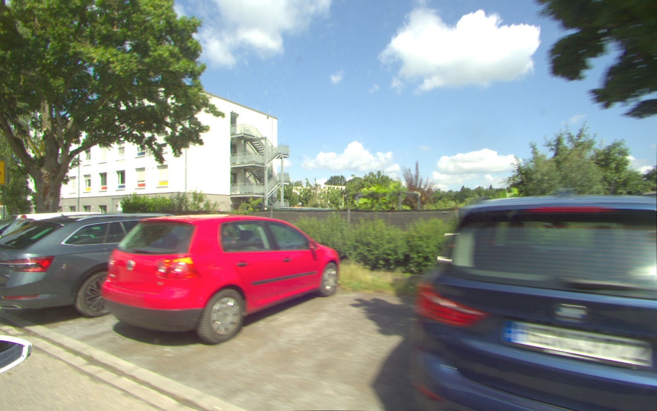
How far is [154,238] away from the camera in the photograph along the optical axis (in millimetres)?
4673

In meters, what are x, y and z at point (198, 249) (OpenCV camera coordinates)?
(-1.50, 0.42, 3.86)

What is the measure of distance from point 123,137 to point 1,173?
3339 mm

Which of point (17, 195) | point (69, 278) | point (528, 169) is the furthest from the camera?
point (17, 195)

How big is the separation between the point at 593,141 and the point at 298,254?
15720mm

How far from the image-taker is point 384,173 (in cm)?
2678

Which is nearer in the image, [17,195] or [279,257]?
[279,257]

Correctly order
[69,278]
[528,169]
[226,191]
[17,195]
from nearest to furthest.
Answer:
[69,278] < [528,169] < [17,195] < [226,191]

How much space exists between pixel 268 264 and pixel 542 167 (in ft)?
38.7

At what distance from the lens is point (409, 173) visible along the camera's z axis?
14688mm

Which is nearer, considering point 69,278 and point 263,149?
point 69,278

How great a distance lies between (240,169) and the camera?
113 ft

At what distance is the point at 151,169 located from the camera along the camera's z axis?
3027 cm

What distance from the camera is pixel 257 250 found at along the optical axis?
4848 millimetres

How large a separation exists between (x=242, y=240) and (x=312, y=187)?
134 feet

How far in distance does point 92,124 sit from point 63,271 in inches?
220

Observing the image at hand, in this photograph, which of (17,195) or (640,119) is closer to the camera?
(640,119)

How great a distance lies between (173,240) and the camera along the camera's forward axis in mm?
4393

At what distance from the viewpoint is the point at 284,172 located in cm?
3534

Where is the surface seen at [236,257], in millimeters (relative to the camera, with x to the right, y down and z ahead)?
(-1167, 553, 4231)

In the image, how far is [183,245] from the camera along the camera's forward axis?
13.9 feet

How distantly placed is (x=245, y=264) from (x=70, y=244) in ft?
8.69

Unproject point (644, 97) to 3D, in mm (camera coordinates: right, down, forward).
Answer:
(3869, -1343, 4121)
